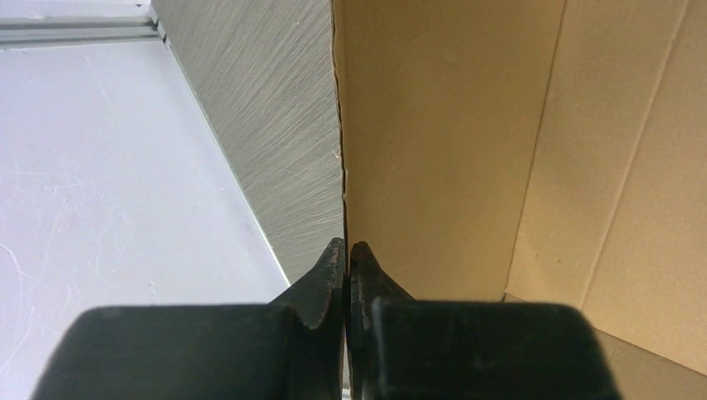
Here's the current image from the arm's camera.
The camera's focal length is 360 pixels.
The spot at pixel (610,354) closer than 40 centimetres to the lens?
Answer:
Yes
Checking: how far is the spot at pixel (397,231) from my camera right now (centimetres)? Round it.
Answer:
Roughly 19 centimetres from the viewpoint.
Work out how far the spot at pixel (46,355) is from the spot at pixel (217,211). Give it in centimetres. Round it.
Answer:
Straight line: 30 centimetres.
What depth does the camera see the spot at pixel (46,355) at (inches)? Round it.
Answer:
It's about 18 inches away.
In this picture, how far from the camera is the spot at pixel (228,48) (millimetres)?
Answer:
Close to 480 millimetres.
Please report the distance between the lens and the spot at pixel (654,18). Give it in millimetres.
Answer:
Maybe 197 millimetres.
